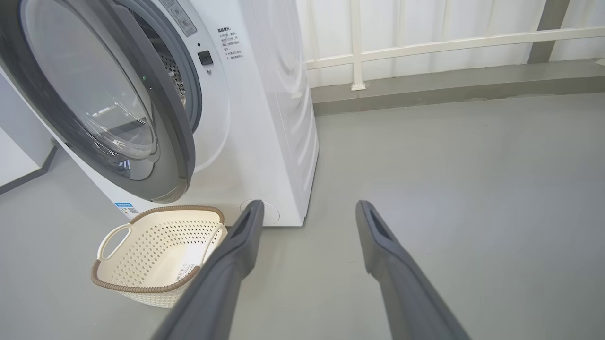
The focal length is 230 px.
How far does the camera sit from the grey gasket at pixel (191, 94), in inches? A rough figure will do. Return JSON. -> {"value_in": 18}
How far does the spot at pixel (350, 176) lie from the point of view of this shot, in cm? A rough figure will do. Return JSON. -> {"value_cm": 78}
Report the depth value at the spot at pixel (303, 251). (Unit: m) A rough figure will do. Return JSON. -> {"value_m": 0.58}
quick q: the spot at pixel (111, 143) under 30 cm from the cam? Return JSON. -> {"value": false}
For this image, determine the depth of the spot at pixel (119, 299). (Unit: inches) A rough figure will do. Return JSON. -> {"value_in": 23}
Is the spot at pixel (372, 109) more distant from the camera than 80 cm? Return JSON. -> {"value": true}
